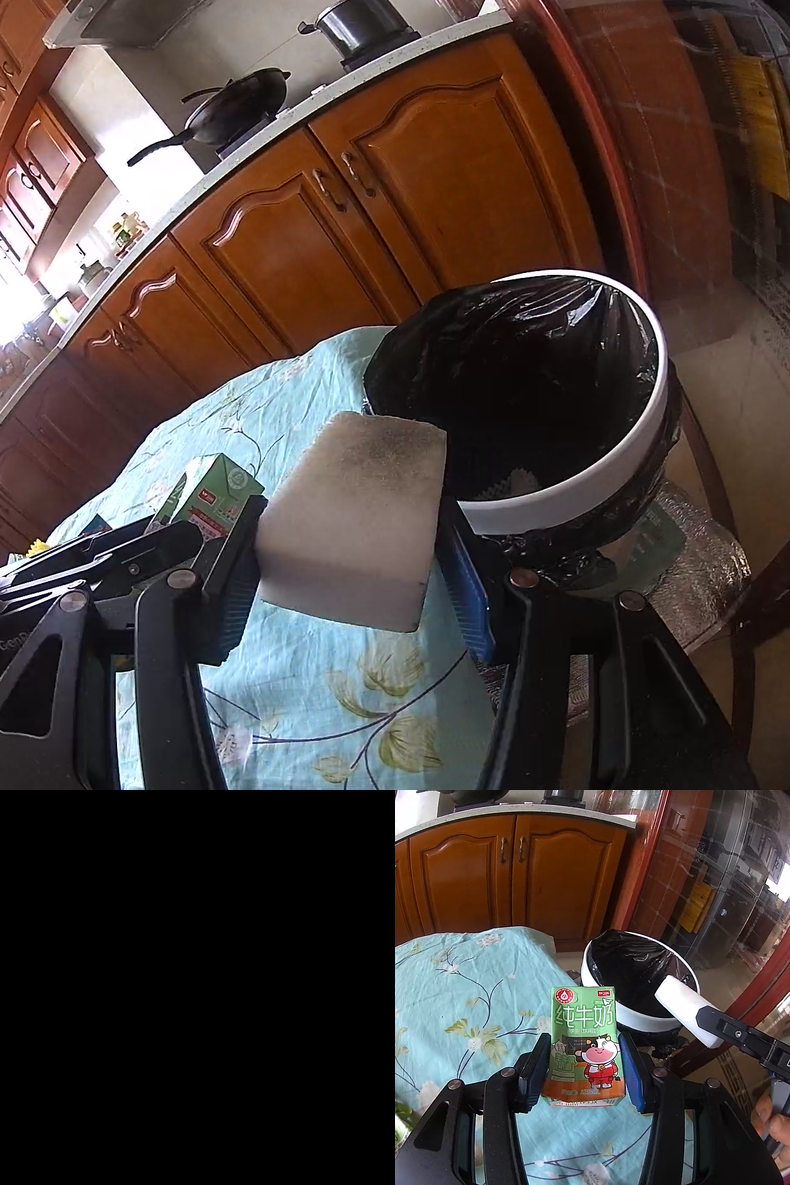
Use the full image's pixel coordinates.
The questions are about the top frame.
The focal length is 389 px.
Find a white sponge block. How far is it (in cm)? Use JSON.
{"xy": [357, 521], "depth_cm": 10.1}
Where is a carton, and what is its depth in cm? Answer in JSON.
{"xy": [215, 492], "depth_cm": 17.9}
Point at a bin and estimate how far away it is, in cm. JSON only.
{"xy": [593, 495], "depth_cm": 14.7}
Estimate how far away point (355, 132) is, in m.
0.622
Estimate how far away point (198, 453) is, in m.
0.453
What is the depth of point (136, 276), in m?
0.973
